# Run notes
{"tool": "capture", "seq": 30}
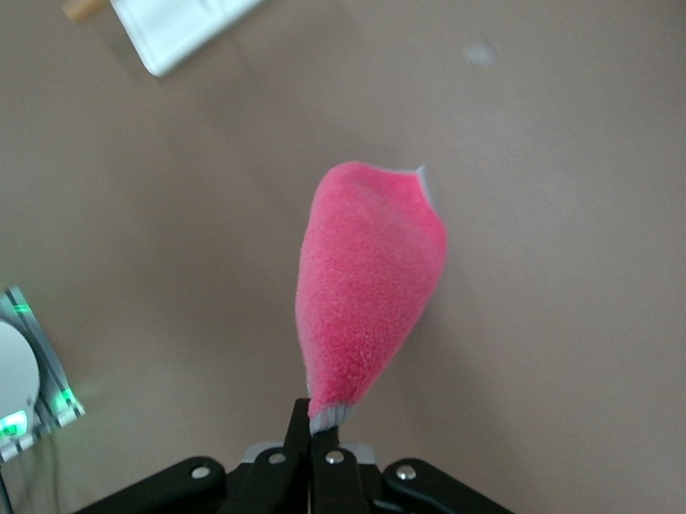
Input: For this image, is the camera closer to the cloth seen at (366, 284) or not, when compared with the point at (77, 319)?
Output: yes
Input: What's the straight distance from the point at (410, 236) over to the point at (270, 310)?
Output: 336 mm
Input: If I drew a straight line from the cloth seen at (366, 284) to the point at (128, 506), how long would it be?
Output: 97 mm
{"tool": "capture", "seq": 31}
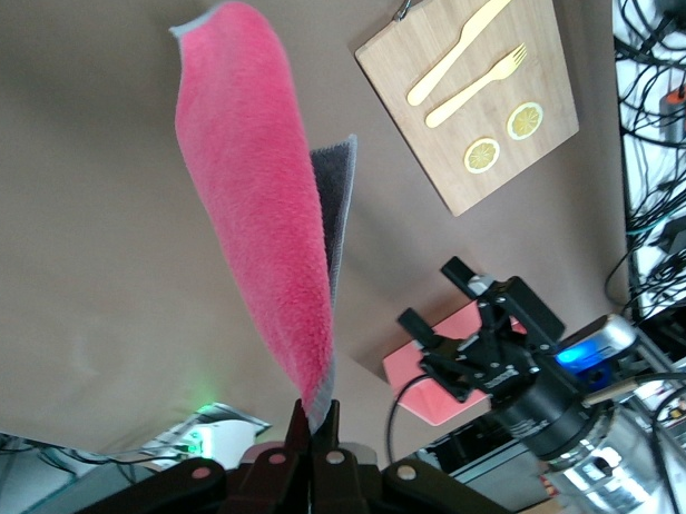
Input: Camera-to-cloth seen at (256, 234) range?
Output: 156 mm
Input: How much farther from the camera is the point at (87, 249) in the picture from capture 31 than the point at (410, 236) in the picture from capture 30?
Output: 396 mm
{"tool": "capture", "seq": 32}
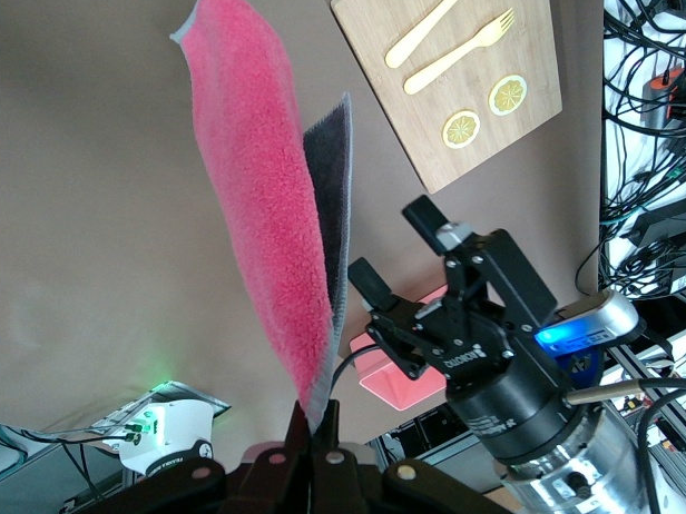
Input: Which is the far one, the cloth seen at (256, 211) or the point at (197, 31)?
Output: the point at (197, 31)
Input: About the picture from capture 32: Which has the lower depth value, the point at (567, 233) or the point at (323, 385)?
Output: the point at (323, 385)
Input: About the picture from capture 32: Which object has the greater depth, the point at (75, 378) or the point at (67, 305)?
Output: the point at (75, 378)
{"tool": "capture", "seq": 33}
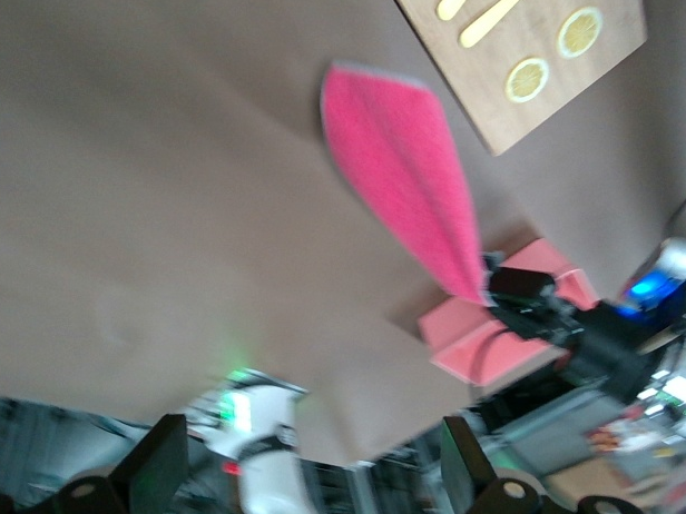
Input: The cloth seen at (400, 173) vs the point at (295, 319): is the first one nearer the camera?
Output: yes
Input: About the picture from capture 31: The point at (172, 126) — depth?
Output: 516 mm
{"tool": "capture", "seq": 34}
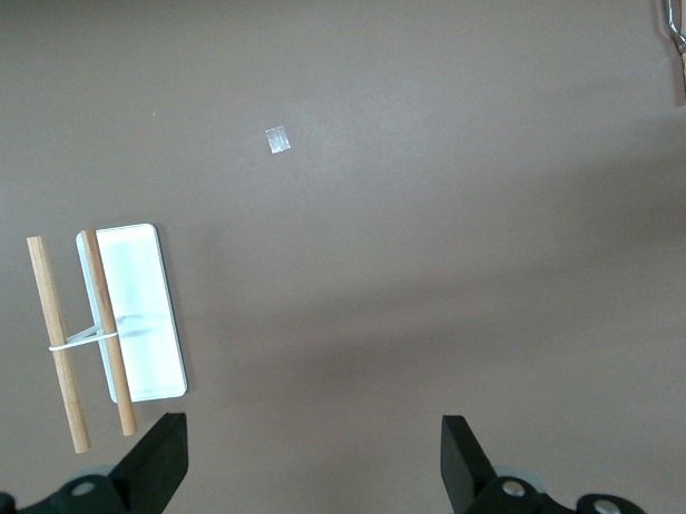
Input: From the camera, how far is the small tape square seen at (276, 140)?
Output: 552 mm
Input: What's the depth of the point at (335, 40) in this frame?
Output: 536 mm
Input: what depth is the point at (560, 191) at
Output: 550 mm
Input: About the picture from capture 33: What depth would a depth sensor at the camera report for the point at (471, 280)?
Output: 522 mm
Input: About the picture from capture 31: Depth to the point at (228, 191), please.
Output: 168 mm
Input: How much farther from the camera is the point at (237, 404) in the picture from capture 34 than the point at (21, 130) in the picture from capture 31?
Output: 121 mm
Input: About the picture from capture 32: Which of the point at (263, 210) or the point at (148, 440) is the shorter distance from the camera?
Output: the point at (263, 210)
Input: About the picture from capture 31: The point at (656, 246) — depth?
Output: 1058 mm
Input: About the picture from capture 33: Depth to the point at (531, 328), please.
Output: 494 mm
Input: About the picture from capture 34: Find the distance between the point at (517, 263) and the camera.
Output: 561 mm
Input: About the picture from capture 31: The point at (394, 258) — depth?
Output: 789 mm
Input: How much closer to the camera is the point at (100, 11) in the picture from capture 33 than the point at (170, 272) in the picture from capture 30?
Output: 115 mm
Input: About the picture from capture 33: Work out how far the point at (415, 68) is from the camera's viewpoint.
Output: 536 mm
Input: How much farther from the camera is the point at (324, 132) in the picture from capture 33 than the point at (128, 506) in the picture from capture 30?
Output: 467 mm
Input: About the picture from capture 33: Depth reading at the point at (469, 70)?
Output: 555 mm
